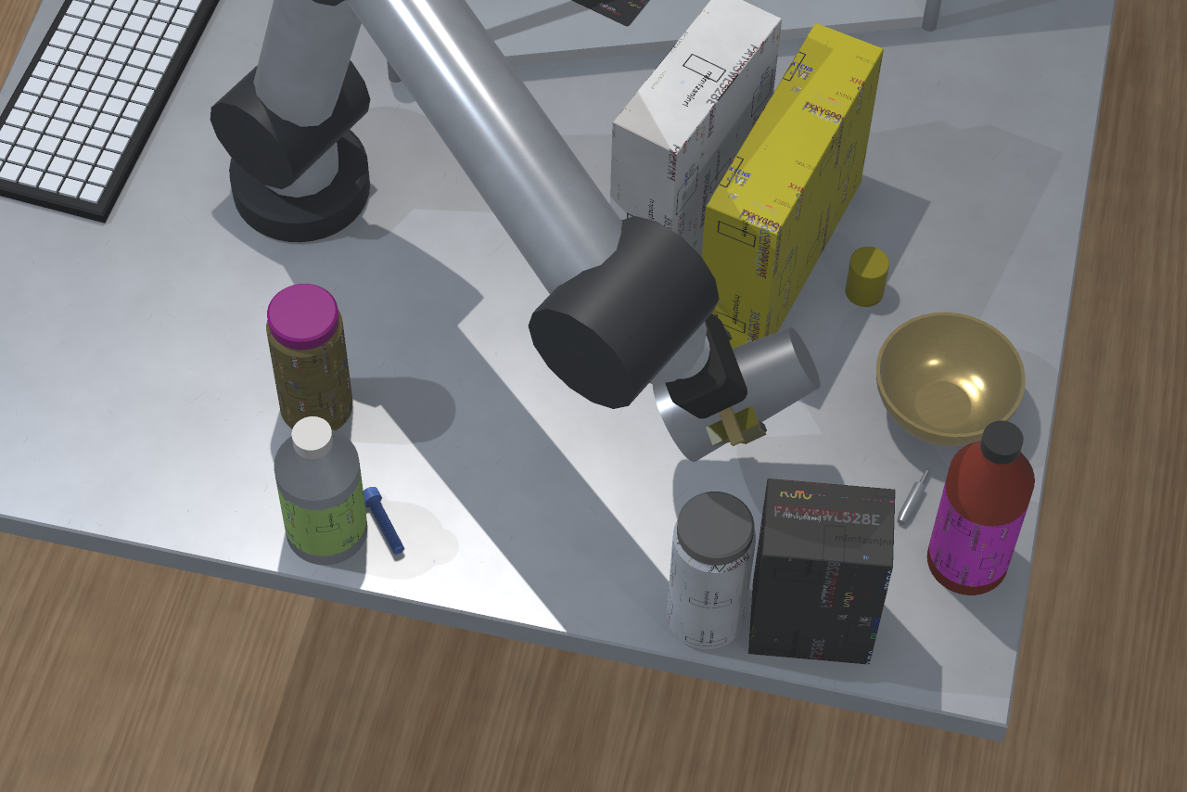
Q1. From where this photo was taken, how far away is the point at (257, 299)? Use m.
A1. 2.10 metres

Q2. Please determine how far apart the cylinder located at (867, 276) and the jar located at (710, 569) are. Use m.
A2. 0.37 metres

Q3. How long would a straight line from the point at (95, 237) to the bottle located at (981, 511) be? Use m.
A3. 0.81 metres

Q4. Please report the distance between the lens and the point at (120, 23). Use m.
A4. 2.24 metres

